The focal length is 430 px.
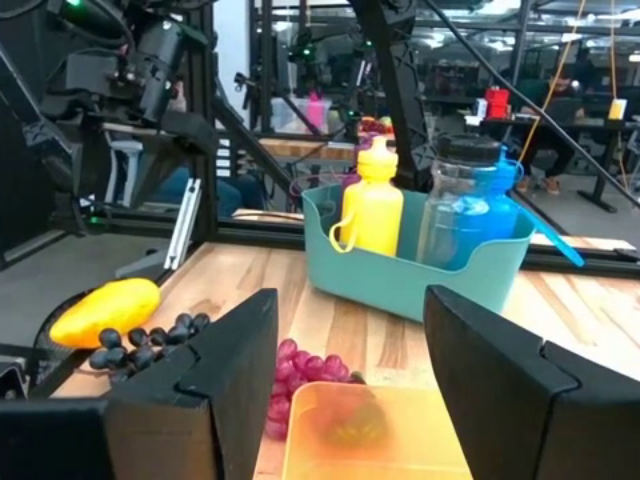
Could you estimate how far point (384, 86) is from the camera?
0.597 metres

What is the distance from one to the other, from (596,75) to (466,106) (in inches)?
47.78

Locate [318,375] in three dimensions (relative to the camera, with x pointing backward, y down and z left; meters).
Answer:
(-0.350, 0.109, 0.002)

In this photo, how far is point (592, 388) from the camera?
2.32 inches

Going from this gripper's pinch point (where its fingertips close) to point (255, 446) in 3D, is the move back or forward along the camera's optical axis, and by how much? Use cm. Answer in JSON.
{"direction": "back", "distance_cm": 2.7}

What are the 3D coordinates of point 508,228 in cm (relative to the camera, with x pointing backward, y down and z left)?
(-49.6, -1.3, -21.6)

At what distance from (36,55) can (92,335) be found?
111.63 inches

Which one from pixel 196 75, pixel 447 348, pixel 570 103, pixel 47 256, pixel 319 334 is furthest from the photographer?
pixel 570 103

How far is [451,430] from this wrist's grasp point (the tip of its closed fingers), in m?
0.257

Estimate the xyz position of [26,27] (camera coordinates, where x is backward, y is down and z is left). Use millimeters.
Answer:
(-2447, -1219, 1686)

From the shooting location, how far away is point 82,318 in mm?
430

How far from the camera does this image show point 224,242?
72.5 cm

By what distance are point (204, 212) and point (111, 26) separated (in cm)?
32.7

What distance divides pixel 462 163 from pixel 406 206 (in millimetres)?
178

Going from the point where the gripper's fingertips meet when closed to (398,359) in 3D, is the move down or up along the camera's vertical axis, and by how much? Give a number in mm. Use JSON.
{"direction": "down", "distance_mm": 106}

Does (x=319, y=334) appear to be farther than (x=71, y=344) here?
Yes

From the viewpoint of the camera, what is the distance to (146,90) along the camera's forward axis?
42.4 centimetres

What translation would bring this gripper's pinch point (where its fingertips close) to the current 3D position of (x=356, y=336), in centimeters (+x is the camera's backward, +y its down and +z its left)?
(-37.9, 9.1, -3.1)

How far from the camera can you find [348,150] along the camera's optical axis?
159.5 centimetres

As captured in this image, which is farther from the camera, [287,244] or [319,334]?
[287,244]

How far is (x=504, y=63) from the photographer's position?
13.524 feet

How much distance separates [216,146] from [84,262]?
2428 mm

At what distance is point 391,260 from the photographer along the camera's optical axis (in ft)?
1.579

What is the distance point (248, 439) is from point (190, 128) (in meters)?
0.381

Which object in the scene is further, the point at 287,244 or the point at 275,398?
the point at 287,244

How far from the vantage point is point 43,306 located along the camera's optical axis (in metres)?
2.043

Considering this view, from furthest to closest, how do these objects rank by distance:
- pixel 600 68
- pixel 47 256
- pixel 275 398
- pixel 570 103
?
pixel 600 68 → pixel 570 103 → pixel 47 256 → pixel 275 398
